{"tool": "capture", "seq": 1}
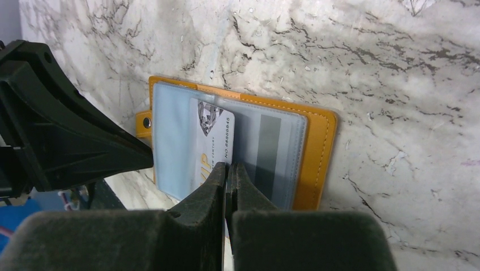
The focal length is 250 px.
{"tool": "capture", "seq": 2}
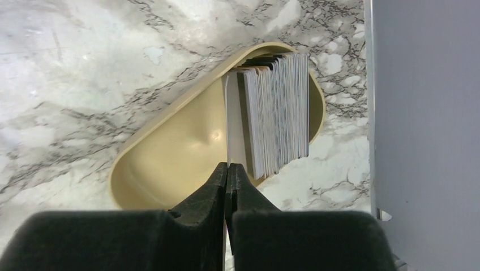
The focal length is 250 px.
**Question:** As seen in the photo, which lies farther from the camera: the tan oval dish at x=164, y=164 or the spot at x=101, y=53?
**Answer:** tan oval dish at x=164, y=164

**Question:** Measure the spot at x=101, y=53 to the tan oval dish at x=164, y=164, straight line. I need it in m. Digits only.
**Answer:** 0.108

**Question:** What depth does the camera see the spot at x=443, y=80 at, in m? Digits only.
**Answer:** 0.246

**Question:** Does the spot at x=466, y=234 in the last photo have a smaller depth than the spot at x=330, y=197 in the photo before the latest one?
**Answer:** no

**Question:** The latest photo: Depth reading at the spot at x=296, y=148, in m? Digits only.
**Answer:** 0.205

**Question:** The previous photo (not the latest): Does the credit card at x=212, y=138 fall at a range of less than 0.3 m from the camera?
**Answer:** yes

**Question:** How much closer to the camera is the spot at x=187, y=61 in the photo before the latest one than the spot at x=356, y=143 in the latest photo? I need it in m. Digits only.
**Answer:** 0.119

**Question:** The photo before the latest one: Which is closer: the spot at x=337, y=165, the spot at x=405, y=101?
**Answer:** spot at x=405, y=101

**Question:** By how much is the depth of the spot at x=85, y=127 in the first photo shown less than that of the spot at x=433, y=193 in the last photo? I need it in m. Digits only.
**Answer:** 0.127

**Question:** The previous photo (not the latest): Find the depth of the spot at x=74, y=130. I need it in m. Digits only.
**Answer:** 0.171

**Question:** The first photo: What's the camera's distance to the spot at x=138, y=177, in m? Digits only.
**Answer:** 0.264

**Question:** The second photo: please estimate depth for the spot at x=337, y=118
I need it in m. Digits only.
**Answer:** 0.280

